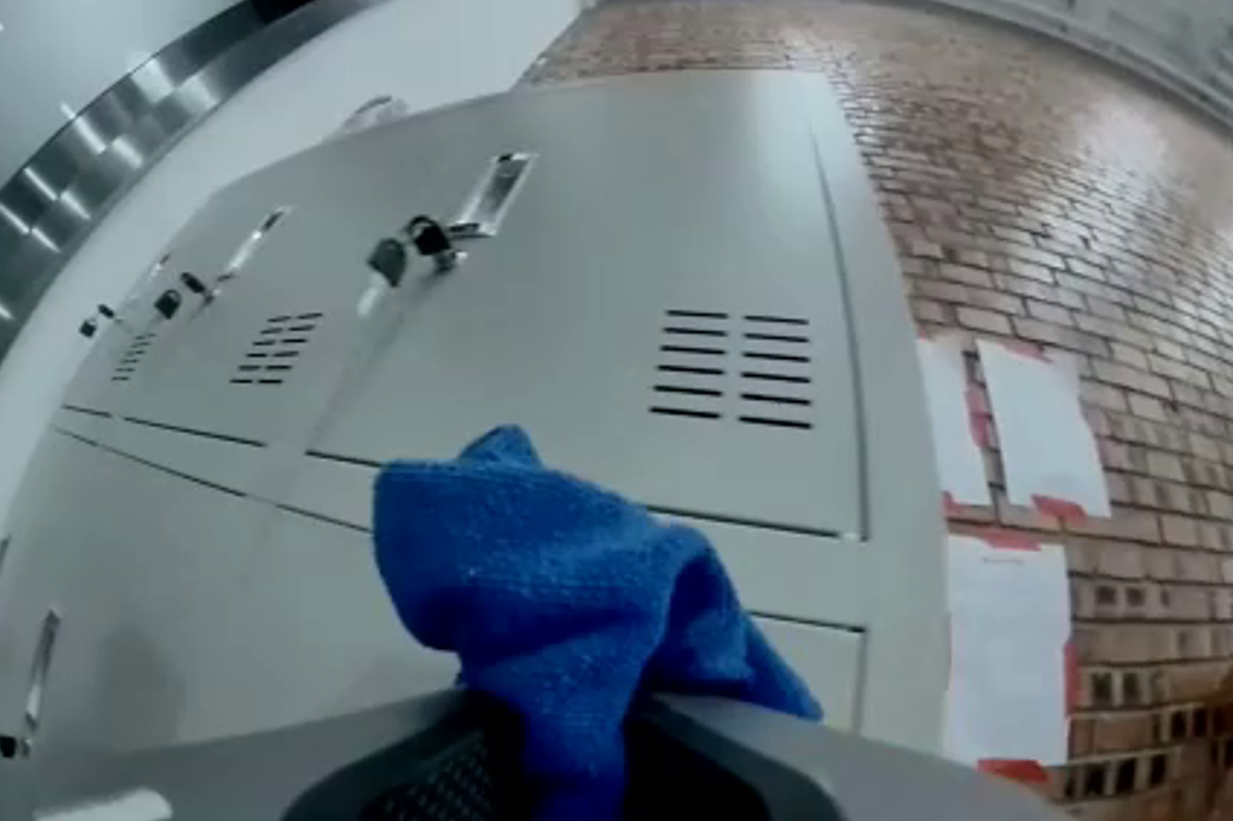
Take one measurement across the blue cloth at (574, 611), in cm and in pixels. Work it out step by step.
True span ~ 5.5 cm
Edge pixels: (469, 683), (695, 530)
Span in the image = sqrt((695 - 469)**2 + (683 - 530)**2) = 273 px
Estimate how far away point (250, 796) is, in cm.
4.1
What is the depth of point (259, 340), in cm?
27.6
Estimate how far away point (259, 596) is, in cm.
17.7
